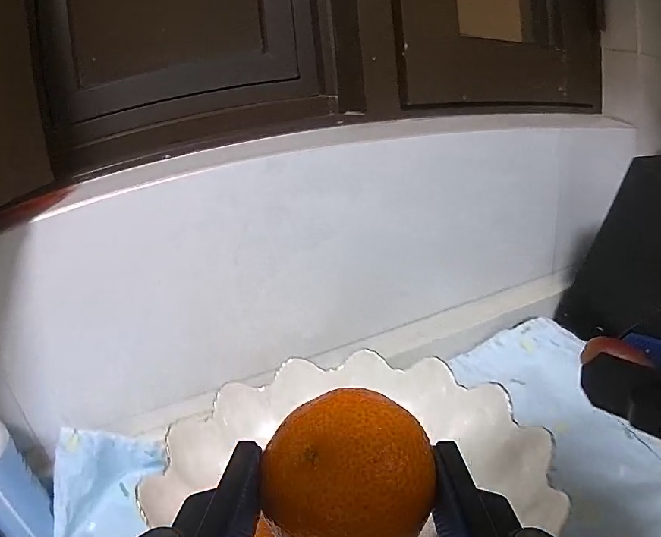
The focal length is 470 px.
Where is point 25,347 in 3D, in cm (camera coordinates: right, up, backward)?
(-23.7, -5.2, -30.2)

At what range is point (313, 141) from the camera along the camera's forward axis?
380mm

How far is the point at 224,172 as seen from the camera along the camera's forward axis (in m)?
0.34

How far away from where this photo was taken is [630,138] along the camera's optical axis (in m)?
0.54

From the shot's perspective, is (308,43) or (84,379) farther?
(308,43)

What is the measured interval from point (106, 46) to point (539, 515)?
1.777 ft

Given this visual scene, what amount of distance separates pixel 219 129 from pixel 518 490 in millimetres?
398

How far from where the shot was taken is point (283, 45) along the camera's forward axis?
18.37 inches

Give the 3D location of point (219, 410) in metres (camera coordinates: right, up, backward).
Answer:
(-0.092, -0.115, -0.362)

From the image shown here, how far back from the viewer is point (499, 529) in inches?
2.96

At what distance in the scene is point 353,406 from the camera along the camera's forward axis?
0.11 meters

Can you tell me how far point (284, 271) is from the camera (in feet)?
1.26

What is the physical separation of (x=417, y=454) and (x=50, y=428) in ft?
1.17

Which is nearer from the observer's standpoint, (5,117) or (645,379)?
(645,379)

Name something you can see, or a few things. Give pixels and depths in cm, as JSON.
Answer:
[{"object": "black knife block", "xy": [639, 250], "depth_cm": 39.3}]

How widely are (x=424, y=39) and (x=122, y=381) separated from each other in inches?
17.08

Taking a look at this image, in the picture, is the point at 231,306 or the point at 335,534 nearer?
the point at 335,534

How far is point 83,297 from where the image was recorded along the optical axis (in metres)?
0.32
